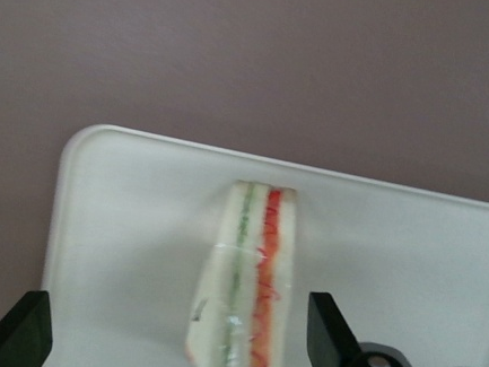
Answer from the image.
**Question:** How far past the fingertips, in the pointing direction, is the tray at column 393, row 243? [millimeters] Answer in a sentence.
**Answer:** Along the gripper's pointing direction, the tray at column 393, row 243 lies ahead of the fingertips by 172mm.

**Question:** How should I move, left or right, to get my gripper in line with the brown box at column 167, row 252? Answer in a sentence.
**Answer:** I can't find the brown box in this picture.

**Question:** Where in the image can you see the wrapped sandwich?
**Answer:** column 246, row 294

